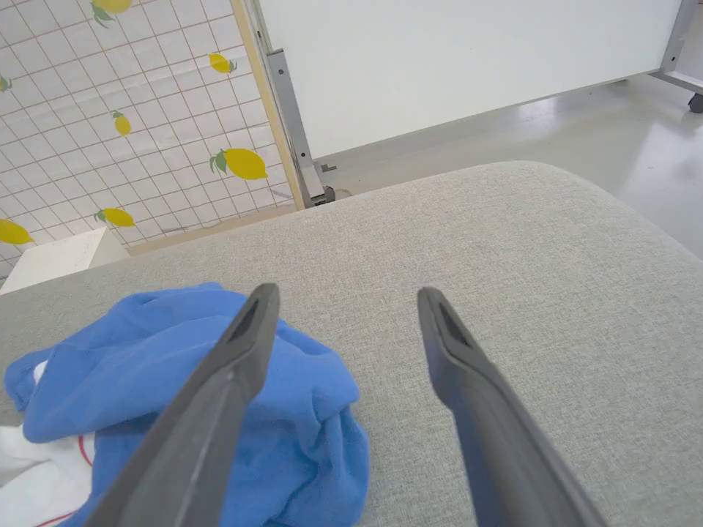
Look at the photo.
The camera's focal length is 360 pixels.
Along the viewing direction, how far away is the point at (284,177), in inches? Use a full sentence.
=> The point at (284,177) has a depth from the camera of 34.5 in.
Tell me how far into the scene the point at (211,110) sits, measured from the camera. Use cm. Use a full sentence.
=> Relative to the camera, the point at (211,110) sits at a depth of 73.6 cm.
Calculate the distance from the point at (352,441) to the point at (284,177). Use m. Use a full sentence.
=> The straight-line distance between the point at (352,441) and the point at (284,177) is 0.786 m.
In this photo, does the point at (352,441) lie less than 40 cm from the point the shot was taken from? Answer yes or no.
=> Yes
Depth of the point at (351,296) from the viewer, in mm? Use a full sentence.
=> The point at (351,296) appears at a camera distance of 284 mm.
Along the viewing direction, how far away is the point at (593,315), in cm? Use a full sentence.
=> Along the camera's viewing axis, the point at (593,315) is 25.3 cm out.
